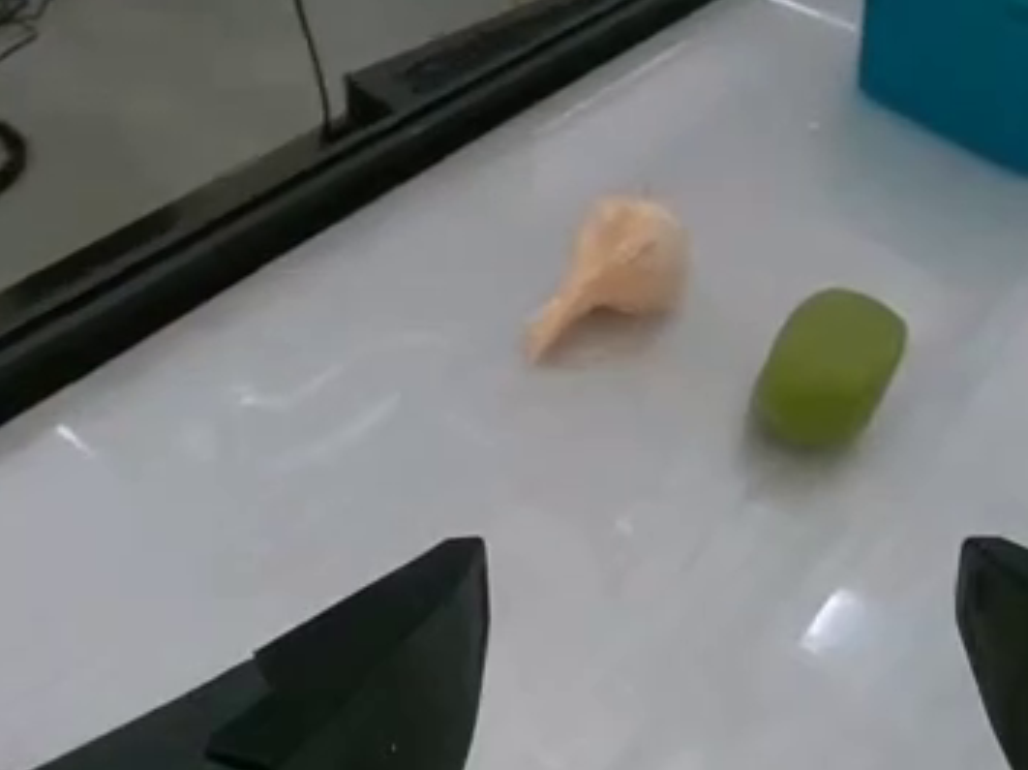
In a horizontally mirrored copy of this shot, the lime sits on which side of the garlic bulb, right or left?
left
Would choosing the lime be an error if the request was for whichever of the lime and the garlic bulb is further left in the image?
yes
